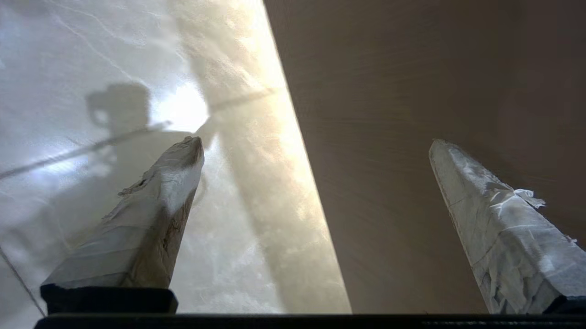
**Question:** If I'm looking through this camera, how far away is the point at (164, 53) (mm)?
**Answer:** Somewhere near 450 mm.

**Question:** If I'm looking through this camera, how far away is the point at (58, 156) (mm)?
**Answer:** Somewhere near 415 mm.

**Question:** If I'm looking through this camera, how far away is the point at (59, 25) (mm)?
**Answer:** Somewhere near 394 mm.

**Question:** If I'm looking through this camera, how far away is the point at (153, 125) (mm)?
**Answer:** Somewhere near 458 mm.

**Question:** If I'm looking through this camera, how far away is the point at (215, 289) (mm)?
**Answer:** Somewhere near 530 mm.

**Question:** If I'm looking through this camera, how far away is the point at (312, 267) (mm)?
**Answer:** Somewhere near 608 mm.

